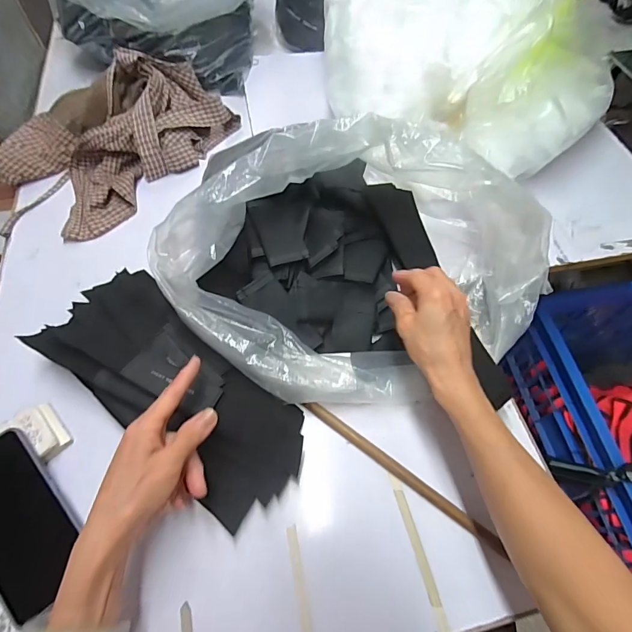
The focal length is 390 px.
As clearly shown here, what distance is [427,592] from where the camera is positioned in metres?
0.360

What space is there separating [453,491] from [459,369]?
15.0cm

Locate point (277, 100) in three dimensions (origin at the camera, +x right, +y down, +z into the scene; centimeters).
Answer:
(-7.1, -40.2, 72.4)

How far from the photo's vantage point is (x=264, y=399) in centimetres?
44.2

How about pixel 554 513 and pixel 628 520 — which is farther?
pixel 628 520

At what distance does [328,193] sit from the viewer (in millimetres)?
507

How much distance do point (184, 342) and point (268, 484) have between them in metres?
0.182

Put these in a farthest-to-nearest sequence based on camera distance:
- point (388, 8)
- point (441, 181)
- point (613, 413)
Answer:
point (613, 413)
point (388, 8)
point (441, 181)

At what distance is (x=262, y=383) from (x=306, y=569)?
184 millimetres

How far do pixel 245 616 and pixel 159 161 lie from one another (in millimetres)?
608

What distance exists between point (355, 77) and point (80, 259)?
18.88 inches

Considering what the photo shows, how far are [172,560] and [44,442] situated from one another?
7.17 inches

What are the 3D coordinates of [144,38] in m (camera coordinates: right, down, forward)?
(-0.302, -0.489, 0.683)

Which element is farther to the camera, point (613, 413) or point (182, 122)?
point (613, 413)

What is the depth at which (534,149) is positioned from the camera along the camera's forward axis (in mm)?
544

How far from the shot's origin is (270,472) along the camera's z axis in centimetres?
40.9

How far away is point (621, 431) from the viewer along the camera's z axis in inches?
36.23

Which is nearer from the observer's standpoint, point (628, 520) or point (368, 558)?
point (368, 558)

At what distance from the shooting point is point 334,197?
510mm

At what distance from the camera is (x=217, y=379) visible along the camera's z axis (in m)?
0.424

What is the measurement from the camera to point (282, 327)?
0.419 meters

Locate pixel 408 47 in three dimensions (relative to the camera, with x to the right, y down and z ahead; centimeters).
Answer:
(13.3, -38.5, 55.6)

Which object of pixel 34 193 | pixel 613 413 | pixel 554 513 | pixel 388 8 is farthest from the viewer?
pixel 613 413
